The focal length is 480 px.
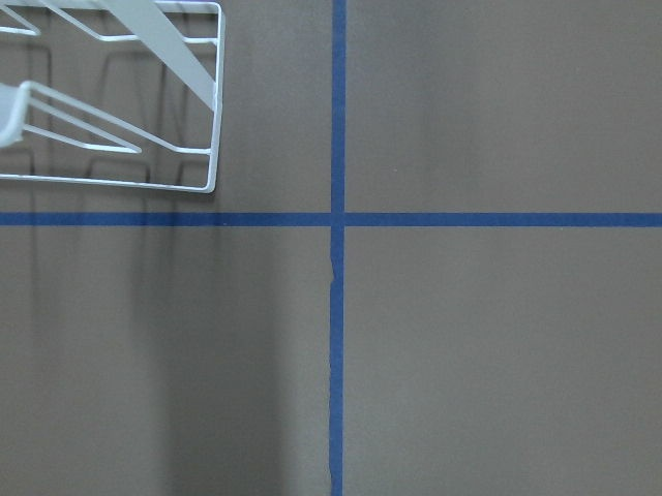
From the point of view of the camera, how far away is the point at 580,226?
0.338 meters

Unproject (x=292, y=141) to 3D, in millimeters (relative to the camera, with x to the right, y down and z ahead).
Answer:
(-29, -75, 342)

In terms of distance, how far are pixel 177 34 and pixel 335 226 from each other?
15.8 cm

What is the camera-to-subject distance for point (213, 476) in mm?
343

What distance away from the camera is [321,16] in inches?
13.43

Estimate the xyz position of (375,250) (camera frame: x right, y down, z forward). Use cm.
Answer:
(3.1, 0.3, 34.1)

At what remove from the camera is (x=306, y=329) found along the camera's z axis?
342 millimetres

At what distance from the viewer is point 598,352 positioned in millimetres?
337

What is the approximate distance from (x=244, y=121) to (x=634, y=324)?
31.2 cm

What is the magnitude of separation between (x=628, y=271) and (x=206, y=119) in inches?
12.54

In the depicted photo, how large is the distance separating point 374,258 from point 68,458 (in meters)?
0.265

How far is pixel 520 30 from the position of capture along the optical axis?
1.112ft

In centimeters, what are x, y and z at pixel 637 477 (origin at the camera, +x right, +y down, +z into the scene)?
(21.6, 16.4, 33.7)

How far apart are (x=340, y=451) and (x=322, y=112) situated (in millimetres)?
243

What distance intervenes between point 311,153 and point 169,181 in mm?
104

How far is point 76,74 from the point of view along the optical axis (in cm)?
34.6

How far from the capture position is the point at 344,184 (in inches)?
13.45

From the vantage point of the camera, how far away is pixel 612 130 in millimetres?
337
